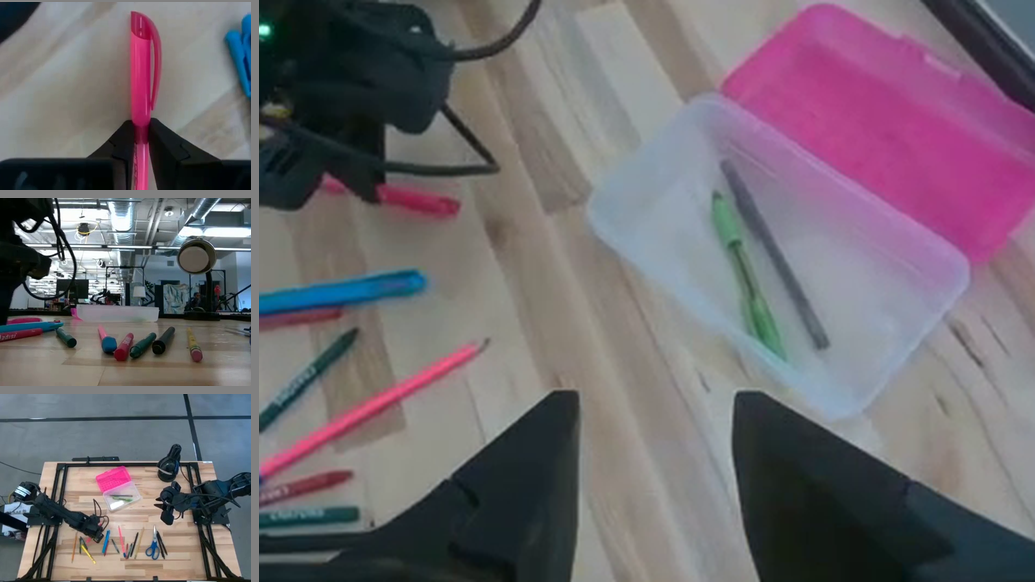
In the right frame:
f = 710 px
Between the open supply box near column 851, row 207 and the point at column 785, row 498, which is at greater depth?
I think the open supply box near column 851, row 207.

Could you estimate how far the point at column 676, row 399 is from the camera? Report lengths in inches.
The point at column 676, row 399 sits about 17.3 in away.

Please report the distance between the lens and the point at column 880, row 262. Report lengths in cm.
Looks like 48.0 cm.

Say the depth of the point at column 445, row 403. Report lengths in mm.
Its depth is about 433 mm.

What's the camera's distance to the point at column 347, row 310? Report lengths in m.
It's about 0.463 m away.

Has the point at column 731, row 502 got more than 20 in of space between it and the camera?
no

